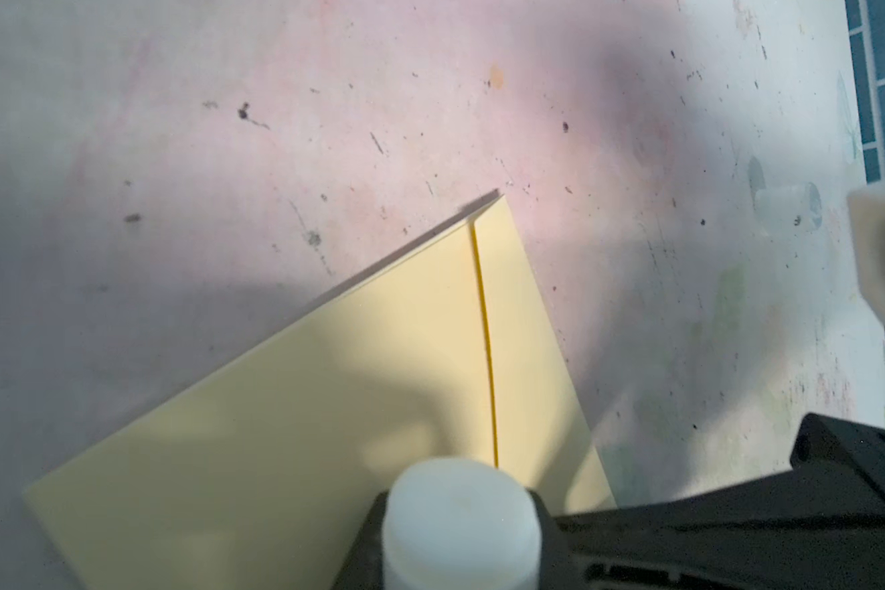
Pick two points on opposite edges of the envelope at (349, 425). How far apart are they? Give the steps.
Actual size ~ 11.5 cm
Endpoints: (49, 534), (558, 350)
Size in pixels = sqrt((558 - 49)**2 + (534 - 350)**2) = 541 px
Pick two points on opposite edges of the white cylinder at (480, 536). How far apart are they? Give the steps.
Actual size ~ 2.2 cm
Endpoints: (381, 536), (540, 536)
Size in pixels = 540 - 381 = 159 px
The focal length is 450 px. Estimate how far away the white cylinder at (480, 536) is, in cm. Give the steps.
Distance = focal length * actual size / size in pixels = 450 * 2.2 / 159 = 6.2 cm
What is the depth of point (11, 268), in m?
0.066
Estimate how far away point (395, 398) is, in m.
0.102
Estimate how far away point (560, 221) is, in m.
0.145
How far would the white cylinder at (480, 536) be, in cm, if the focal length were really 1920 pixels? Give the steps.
Distance = focal length * actual size / size in pixels = 1920 * 2.2 / 159 = 26.6 cm
